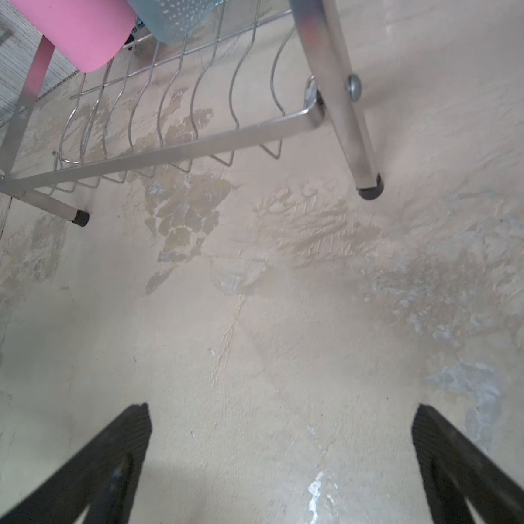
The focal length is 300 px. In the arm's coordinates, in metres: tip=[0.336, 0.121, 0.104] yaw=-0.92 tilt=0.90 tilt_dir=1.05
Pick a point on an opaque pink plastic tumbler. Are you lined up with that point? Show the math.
Opaque pink plastic tumbler: at (88, 28)
Spot straight below the gripper: (345, 402)
Offset right in the picture ≈ -0.179 m
Offset up in the picture ≈ 0.280 m
Picture right, in the arm's axes = (cos(yaw), sin(yaw)) = (cos(-0.92), sin(-0.92)) = (0.606, -0.796)
Picture up, in the arm's axes = (-sin(yaw), cos(yaw)) = (0.796, 0.606)
Move = offset right × picture right + offset up × picture up = -0.179 × (0.606, -0.796) + 0.280 × (0.796, 0.606) = (0.114, 0.312) m
New position = tip + move = (0.336, 0.121) + (0.114, 0.312) = (0.450, 0.433) m
Distance to move = √(0.114² + 0.312²) = 0.332 m
Lined up (within 0.02 m)? 0.332 ≥ 0.02, so no
